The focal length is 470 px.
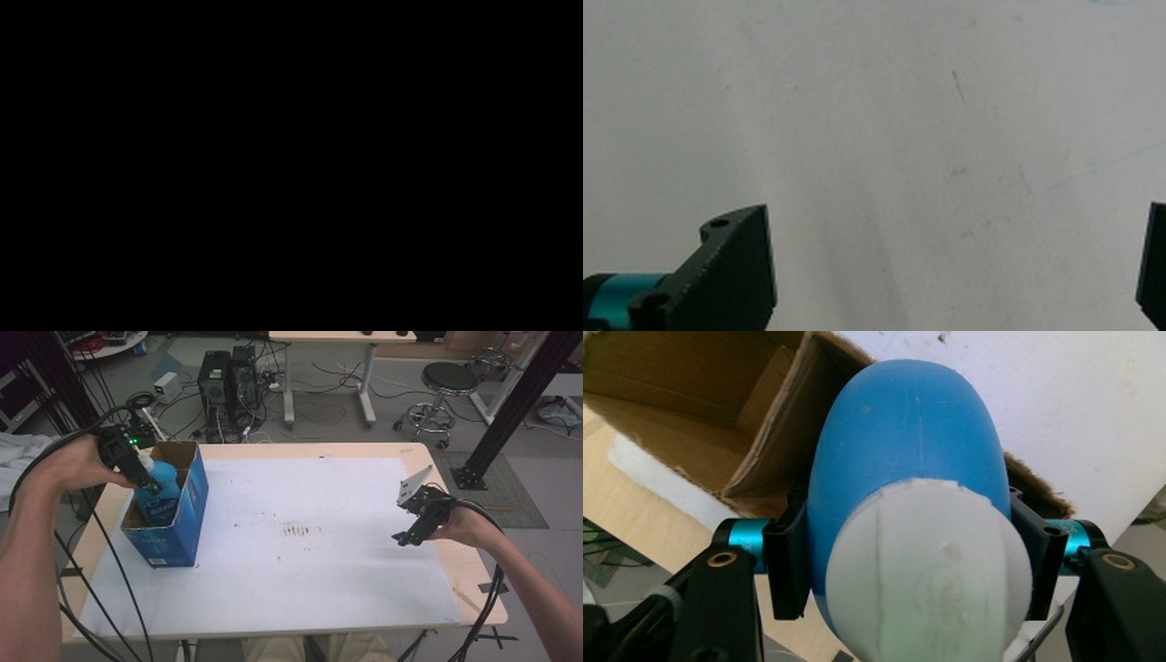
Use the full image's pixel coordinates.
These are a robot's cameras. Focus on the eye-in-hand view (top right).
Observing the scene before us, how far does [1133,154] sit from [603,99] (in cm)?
23.8

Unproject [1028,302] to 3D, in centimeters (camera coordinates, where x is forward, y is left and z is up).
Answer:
(20.0, -6.9, -6.1)

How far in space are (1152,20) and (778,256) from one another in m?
0.215

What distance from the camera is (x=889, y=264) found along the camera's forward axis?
0.199 meters

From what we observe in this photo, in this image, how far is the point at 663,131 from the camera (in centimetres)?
20.1

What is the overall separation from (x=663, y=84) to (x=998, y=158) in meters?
0.149

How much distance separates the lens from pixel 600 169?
0.196 m

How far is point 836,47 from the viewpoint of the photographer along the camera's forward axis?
0.700 feet

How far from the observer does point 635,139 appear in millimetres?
199

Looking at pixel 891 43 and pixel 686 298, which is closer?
pixel 686 298

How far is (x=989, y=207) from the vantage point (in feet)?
0.677

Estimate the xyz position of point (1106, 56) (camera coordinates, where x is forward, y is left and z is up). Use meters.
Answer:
(0.224, -0.115, 0.054)

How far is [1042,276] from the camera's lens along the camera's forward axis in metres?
0.203

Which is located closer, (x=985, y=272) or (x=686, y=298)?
(x=686, y=298)

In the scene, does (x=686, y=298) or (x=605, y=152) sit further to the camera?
(x=605, y=152)

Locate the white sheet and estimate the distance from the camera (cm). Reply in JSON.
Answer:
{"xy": [904, 105], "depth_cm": 21.1}

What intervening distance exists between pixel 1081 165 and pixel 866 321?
0.403 ft

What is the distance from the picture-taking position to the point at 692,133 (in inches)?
7.94
